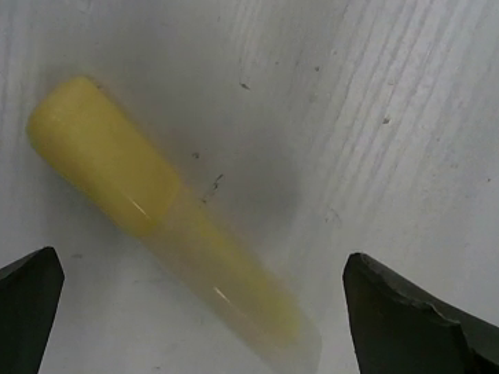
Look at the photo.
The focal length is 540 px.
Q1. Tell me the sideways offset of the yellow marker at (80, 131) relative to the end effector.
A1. 0.029 metres left

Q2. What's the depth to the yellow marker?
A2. 0.132 metres

